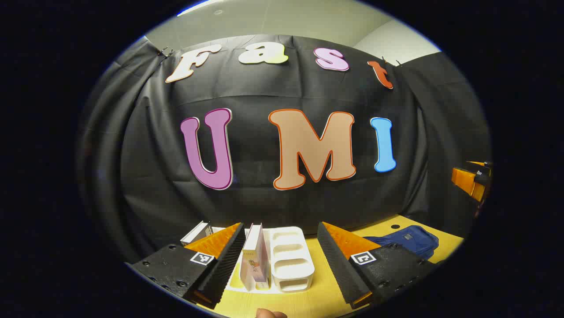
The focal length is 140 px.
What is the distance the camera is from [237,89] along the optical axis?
455mm

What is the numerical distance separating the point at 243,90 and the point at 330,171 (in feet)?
1.56

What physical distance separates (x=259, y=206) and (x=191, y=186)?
0.29 m

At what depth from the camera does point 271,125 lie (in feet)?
1.53

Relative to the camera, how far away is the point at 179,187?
1.543 feet

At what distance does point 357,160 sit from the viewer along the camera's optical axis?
51.4cm

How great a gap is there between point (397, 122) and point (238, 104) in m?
0.75

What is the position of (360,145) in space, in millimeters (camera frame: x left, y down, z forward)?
(-327, -72, 511)

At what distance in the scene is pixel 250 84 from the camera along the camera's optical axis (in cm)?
45.7

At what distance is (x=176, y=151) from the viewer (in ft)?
1.47

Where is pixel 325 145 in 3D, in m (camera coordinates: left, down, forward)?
(-0.157, -0.060, 0.479)

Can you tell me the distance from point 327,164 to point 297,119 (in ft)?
0.69

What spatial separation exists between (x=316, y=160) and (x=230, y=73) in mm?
523

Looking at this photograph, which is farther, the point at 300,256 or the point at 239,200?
the point at 239,200

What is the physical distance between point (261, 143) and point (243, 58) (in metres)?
0.45

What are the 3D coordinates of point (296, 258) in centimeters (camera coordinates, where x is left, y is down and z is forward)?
(-4.0, 28.4, 27.8)

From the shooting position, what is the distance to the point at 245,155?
0.47m

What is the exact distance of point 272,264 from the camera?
0.26 metres

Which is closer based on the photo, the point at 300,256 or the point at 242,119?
the point at 300,256

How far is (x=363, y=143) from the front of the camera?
51.2 centimetres
